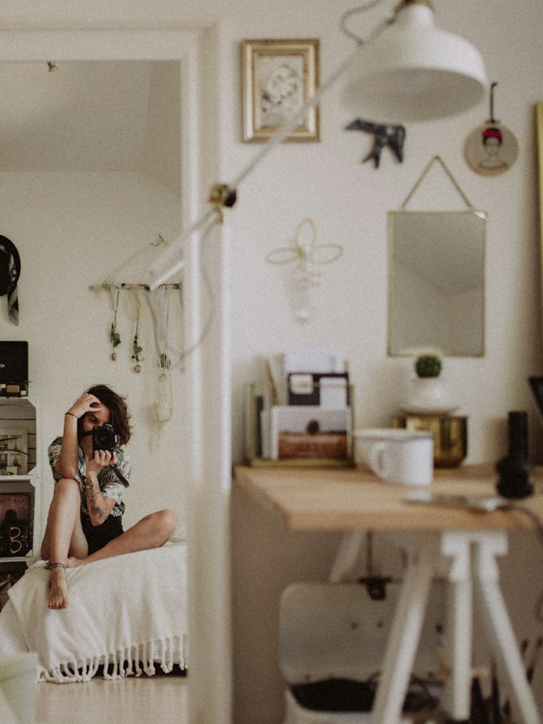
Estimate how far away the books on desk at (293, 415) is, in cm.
214.3
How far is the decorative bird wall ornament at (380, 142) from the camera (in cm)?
222.9
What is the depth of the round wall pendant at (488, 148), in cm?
223.8
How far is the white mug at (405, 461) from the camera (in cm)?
172.0
